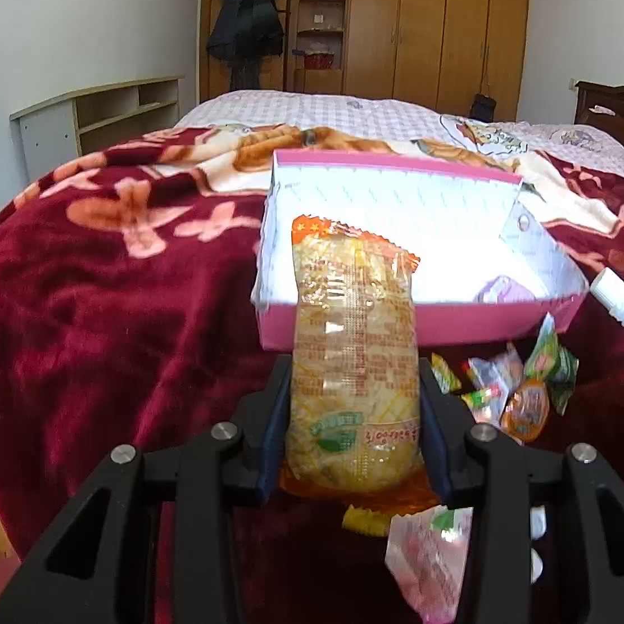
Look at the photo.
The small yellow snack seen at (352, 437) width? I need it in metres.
0.037 m
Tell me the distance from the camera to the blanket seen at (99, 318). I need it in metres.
0.206 m
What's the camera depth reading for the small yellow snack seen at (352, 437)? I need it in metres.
0.086 m
